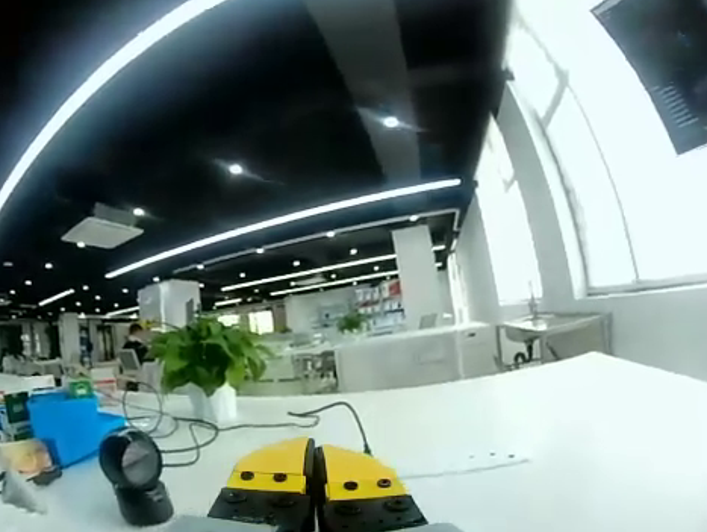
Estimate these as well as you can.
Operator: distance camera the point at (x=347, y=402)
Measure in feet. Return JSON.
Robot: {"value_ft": 3.0}
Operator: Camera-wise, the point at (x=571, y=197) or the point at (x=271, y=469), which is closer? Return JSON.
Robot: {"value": "point at (x=271, y=469)"}
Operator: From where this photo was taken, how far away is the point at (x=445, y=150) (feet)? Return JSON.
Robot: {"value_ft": 11.5}
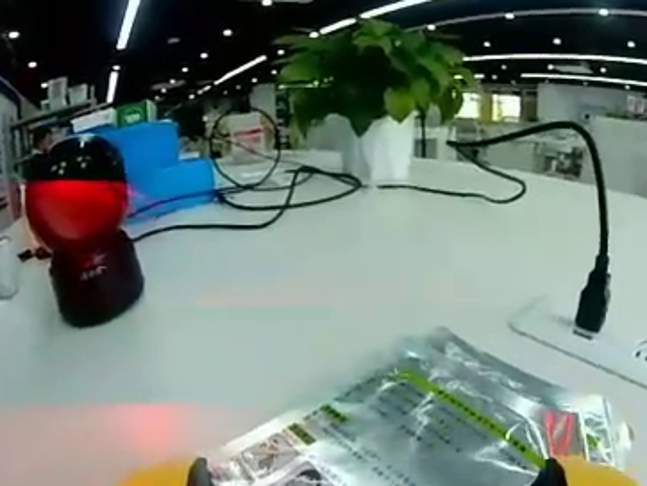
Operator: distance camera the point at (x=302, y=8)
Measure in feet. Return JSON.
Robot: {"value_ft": 14.4}
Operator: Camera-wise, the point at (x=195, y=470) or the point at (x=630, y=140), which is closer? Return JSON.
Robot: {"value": "point at (x=195, y=470)"}
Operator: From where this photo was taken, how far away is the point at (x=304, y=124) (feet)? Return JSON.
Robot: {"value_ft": 2.2}
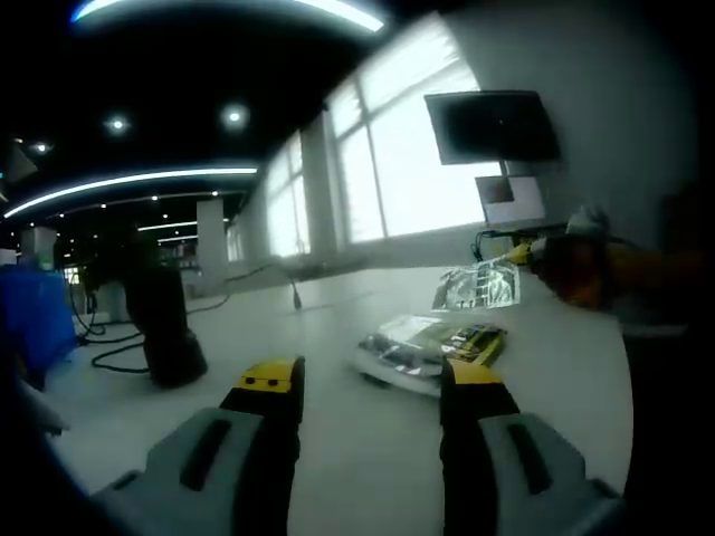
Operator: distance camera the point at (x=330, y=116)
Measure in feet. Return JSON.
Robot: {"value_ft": 7.9}
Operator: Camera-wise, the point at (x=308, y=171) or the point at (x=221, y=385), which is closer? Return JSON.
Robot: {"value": "point at (x=221, y=385)"}
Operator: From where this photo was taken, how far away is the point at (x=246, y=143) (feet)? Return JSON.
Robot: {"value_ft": 10.1}
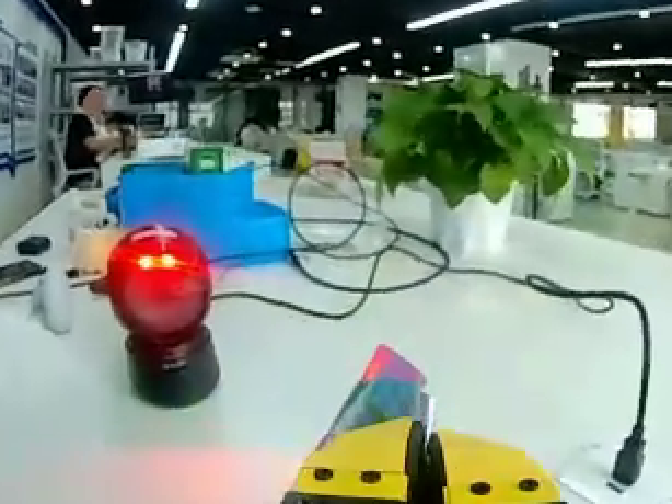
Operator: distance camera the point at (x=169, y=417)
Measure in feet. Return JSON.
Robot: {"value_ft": 1.1}
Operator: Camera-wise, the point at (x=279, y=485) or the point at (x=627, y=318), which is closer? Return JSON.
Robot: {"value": "point at (x=279, y=485)"}
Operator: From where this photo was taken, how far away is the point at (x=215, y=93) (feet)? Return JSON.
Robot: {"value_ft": 19.9}
